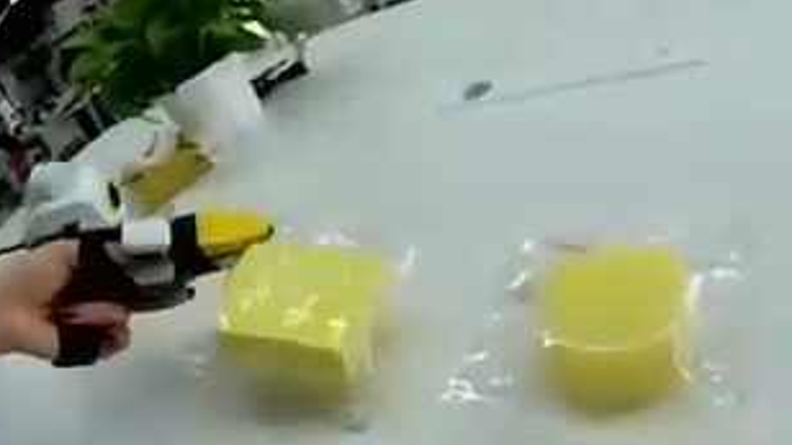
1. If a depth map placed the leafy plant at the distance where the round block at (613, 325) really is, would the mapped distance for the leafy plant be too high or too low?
too low
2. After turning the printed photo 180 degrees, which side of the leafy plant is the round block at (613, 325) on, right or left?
left
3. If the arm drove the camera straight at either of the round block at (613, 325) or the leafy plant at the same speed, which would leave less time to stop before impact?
the round block
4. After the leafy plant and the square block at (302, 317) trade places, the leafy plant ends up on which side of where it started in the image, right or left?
right
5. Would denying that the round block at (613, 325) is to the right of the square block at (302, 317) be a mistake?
yes
